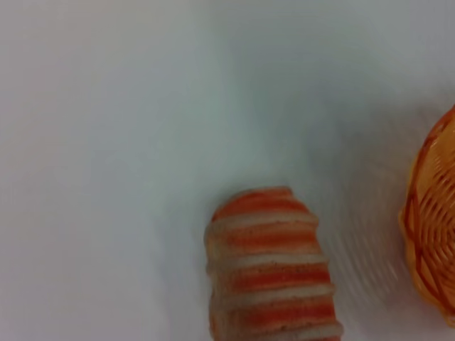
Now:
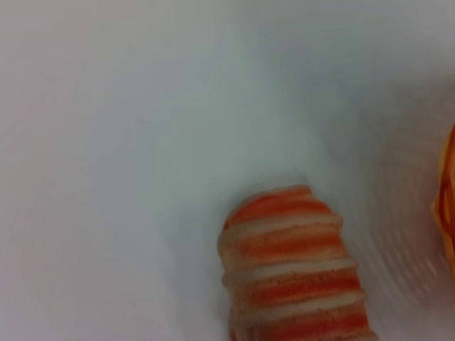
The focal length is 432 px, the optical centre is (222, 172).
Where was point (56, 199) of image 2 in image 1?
[55, 181]
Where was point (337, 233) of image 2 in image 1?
[313, 231]
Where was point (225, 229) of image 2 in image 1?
[213, 221]
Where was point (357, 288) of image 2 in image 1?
[328, 281]
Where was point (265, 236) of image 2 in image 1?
[250, 229]
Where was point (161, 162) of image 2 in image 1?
[156, 156]
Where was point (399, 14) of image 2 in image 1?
[380, 42]
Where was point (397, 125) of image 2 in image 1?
[371, 142]
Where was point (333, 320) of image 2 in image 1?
[305, 307]
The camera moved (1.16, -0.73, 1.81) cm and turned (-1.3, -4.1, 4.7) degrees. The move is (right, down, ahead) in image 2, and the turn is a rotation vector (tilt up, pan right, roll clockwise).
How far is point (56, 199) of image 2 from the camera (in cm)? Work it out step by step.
In image 1: (55, 181)
Lens distortion: small
Without the rotation = (55, 181) rotated by (1.3, 4.1, -4.7) degrees = (91, 183)
Disparity in x = 91 - 56 = 35 px
Pixels from centre = 91 - 222 = -131 px
Depth = (focal length * move right - pixels from centre * move ahead) / disparity = (432 * 1.16 - (-131) * 1.81) / 35 = (501.12 - (-237.11)) / 35 = 738.23 / 35 = 21.1 cm
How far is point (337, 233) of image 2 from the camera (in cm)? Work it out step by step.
In image 1: (313, 231)
Lens distortion: small
Without the rotation = (313, 231) rotated by (1.3, 4.1, -4.7) degrees = (350, 213)
Disparity in y = 213 - 233 = -20 px
Pixels from centre = 213 - 172 = 41 px
Depth = (focal length * move down - pixels from centre * move ahead) / disparity = (432 * (-0.73) - 41 * 1.81) / (-20) = (-315.36 - 74.21) / (-20) = -389.57 / (-20) = 19.5 cm
